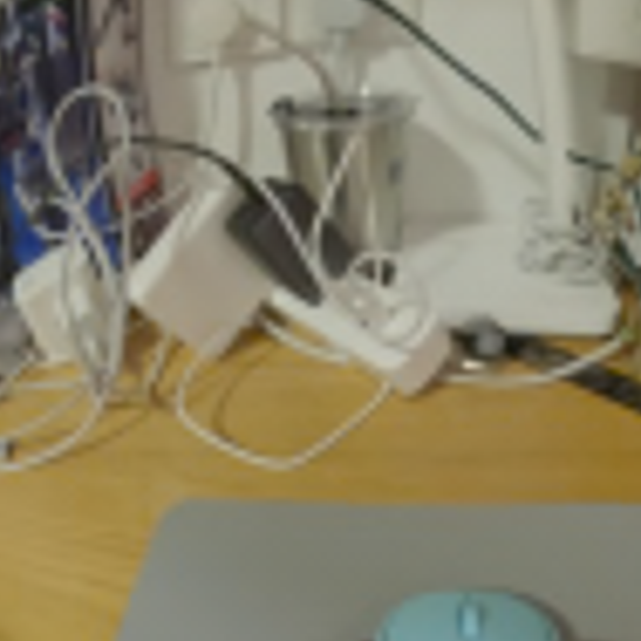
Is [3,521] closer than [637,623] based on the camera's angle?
No

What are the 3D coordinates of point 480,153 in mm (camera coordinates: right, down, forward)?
(113, -128, 425)

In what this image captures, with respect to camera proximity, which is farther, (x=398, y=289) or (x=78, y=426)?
(x=398, y=289)

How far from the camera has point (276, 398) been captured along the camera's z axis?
328mm

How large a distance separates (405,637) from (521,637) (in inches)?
1.13

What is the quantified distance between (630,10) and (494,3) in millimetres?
97

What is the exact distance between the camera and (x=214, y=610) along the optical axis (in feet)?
0.712

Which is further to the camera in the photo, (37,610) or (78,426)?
(78,426)

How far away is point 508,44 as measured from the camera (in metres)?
0.378

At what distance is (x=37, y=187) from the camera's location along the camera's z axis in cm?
41.2

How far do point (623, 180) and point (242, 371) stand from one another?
0.250m

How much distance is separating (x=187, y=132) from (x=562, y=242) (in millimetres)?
297

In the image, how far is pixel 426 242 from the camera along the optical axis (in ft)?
1.388

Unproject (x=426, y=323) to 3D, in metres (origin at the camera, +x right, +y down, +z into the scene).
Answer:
(0.052, 0.001, 0.295)

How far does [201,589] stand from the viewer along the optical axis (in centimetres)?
22.6

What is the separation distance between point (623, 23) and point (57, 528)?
429 millimetres

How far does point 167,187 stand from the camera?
479 millimetres

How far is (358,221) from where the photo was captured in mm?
371

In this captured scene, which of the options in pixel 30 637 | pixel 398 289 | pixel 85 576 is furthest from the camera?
pixel 398 289

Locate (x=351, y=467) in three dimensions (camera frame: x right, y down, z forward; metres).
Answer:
(0.014, 0.068, 0.276)

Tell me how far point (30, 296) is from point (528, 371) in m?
0.325

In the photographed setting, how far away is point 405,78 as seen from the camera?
16.10 inches

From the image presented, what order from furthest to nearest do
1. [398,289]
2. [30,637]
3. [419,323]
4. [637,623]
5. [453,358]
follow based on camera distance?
[398,289]
[453,358]
[419,323]
[30,637]
[637,623]
